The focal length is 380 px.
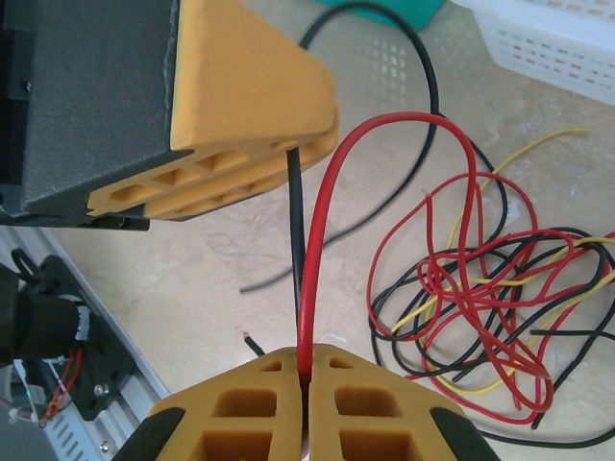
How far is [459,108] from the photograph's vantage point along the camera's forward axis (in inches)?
12.91

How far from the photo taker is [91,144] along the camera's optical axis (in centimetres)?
7.3

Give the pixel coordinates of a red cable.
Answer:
(332, 182)

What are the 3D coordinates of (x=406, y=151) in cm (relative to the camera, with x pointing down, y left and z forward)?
(-6.8, -9.0, 33.4)

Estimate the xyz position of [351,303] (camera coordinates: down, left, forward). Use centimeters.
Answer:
(6.2, -3.8, 31.2)

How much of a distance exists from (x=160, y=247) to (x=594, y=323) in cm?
38.1

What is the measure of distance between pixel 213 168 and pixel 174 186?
11mm

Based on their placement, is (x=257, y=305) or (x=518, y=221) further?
(x=257, y=305)

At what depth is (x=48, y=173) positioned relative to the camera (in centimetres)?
7.4

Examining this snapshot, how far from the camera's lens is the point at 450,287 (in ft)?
0.933

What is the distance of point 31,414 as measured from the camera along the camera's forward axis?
1.307 feet

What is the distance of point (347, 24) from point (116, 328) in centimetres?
40.4

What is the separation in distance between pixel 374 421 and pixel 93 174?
0.067 metres

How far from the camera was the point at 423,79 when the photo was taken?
0.349 meters

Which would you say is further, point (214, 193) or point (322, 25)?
point (322, 25)

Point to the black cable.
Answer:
(297, 230)

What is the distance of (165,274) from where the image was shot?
1.282ft

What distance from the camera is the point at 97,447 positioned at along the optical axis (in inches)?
14.10

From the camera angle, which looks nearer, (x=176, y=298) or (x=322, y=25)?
(x=176, y=298)
